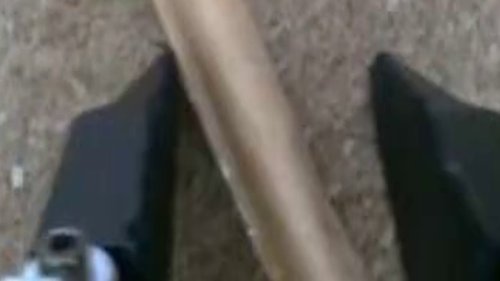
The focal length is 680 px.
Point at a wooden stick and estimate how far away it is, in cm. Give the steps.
Pixel: (204, 30)
Endpoints: (192, 101), (273, 63)
Size in the image = sqrt((273 - 192)^2 + (101 - 63)^2) = 89 px
Physical size: about 1.6 cm
Depth = focal length * physical size / size in the image = 680 * 1.6 / 89 = 12.2 cm
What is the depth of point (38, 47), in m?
0.14
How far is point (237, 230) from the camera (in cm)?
12.7
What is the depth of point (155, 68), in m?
0.11
